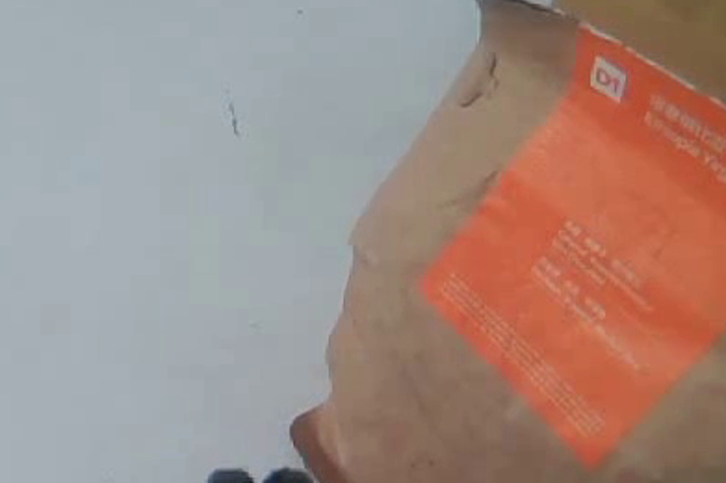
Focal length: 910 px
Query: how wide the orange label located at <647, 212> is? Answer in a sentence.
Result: A gripper closing on the orange label located at <647, 212> needs an opening of about 2.7 inches.
